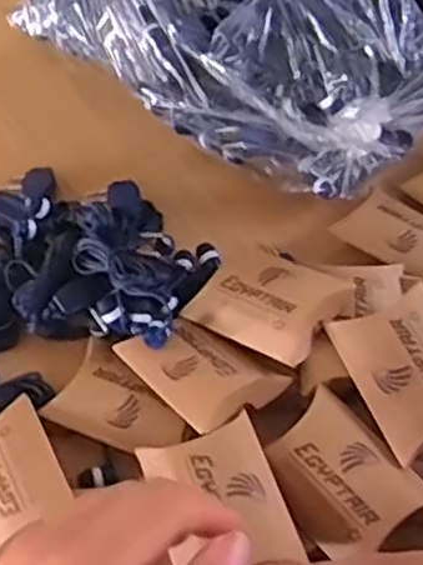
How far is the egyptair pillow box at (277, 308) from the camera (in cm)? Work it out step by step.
Edges: (180, 314), (353, 284)
Real span: about 9.2 cm
Apparent span = sqrt((353 - 180)^2 + (314 - 284)^2) = 176 px
Focal length: about 790 px
Distance = focal length * real span / apparent span = 790 * 9.2 / 176 = 41.3 cm
